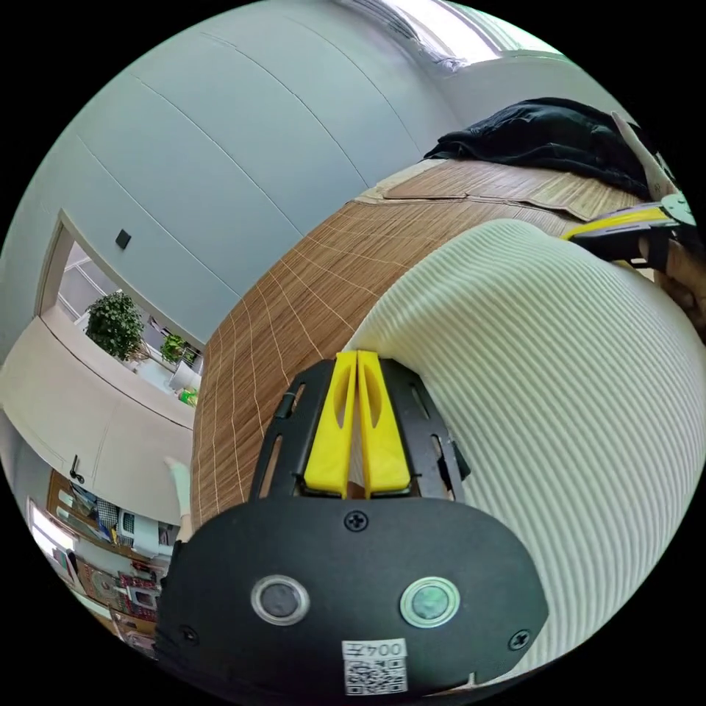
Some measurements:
[INFO] depth reading for the surface at (214,301): 172 cm
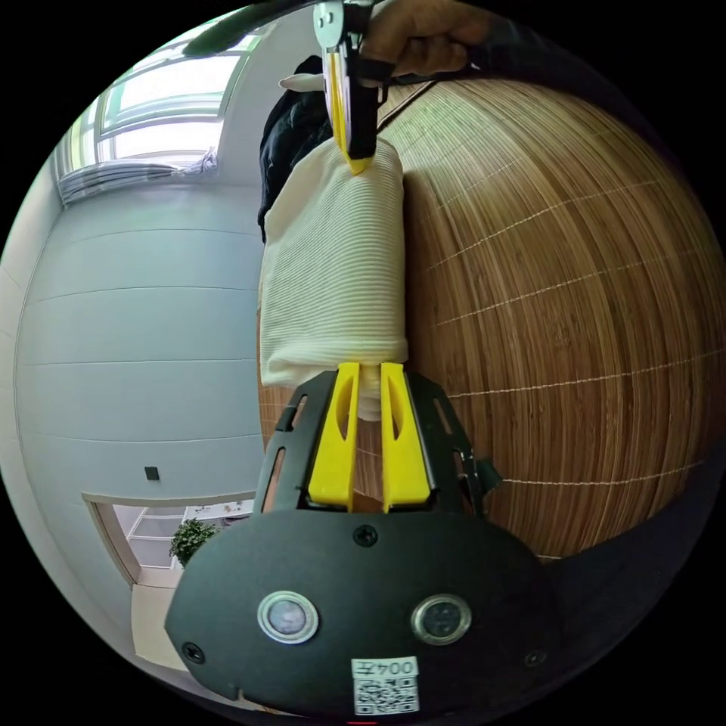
[INFO] depth reading for the surface at (290,193): 38 cm
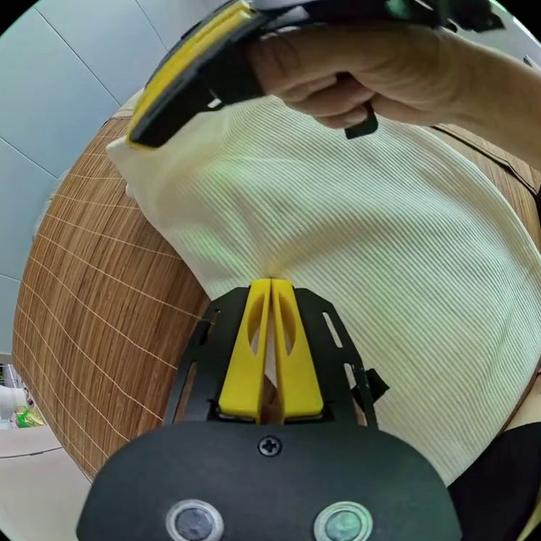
[INFO] depth reading for the surface at (137,327): 31 cm
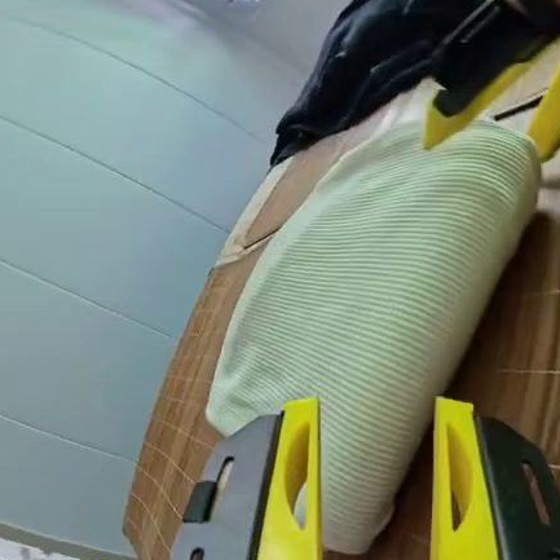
[INFO] depth reading for the surface at (556,355): 28 cm
